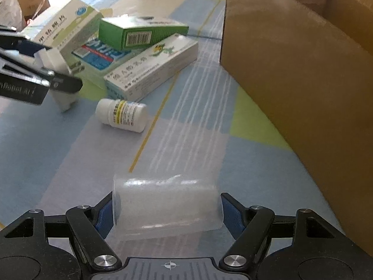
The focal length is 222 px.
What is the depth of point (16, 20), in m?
0.848
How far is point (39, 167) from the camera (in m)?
0.189
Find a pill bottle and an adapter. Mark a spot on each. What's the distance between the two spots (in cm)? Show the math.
Pill bottle: at (122, 115), depth ~ 20.0 cm
Adapter: at (52, 60), depth ~ 18.8 cm
Difference in the image plane ~ 9.2 cm
Depth difference = 20.0 - 18.8 = 1.2 cm
Total distance = sqrt(difference in the image plane**2 + depth difference**2) = sqrt(9.2**2 + 1.2**2) = 9.3 cm
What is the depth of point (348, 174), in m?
0.131
